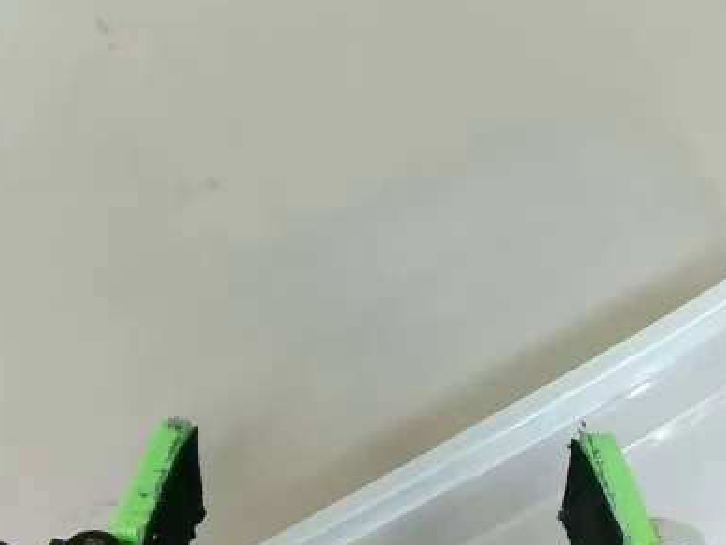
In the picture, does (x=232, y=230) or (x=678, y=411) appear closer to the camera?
(x=678, y=411)

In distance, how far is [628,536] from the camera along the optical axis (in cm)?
10.2

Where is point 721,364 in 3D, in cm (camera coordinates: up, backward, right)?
(-3.4, -22.3, 13.2)

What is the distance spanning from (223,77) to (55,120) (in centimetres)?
7.9

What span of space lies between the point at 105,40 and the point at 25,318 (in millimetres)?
124

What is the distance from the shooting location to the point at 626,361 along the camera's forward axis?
0.228m

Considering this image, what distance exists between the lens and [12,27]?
0.277 m

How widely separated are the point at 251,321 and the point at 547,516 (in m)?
0.129

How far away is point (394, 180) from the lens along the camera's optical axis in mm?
245

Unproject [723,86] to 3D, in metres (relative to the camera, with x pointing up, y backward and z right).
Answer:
(0.073, -0.233, 0.141)

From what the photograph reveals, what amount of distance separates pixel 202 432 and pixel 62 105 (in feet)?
0.497

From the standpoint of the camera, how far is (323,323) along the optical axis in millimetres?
243

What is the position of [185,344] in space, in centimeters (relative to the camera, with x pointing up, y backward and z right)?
(-2.7, -24.9, -6.7)

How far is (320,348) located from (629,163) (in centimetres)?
13.3

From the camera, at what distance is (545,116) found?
0.790 ft

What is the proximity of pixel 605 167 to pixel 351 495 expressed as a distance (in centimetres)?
15.1

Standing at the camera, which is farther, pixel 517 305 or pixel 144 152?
pixel 144 152

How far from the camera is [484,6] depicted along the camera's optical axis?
248 mm

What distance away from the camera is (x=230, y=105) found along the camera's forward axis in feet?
0.843

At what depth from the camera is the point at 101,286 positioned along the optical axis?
25.6 cm
